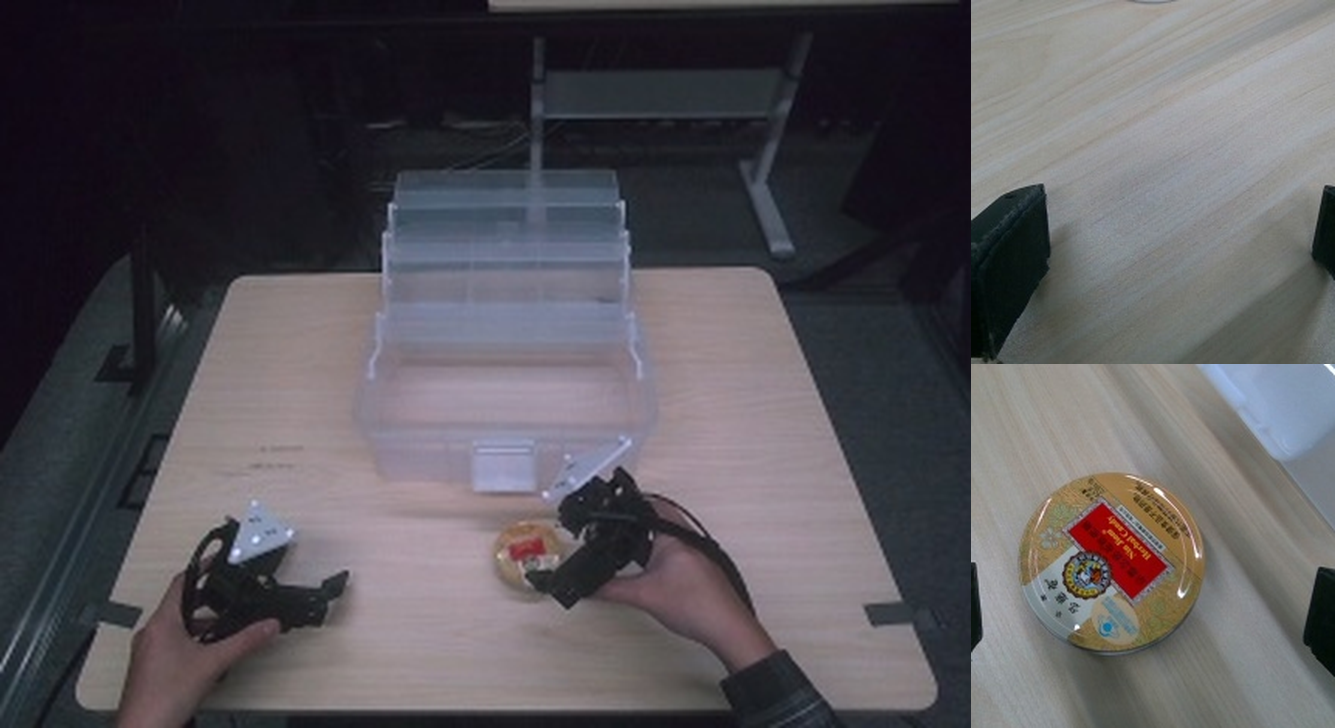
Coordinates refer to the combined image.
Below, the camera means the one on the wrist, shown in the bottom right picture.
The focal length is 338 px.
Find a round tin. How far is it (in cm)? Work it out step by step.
Position in the image: (1112, 562)
Edge pixels: (1031, 521), (1193, 603)
Apparent size = √((1193 - 1031)² + (603 - 521)²) = 182 px
True size ≈ 6.8 cm
Distance = focal length · true size / apparent size = 338 · 6.8 / 182 = 12.6 cm
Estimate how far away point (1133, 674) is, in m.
0.14
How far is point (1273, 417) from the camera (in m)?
0.10
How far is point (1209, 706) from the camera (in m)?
0.13
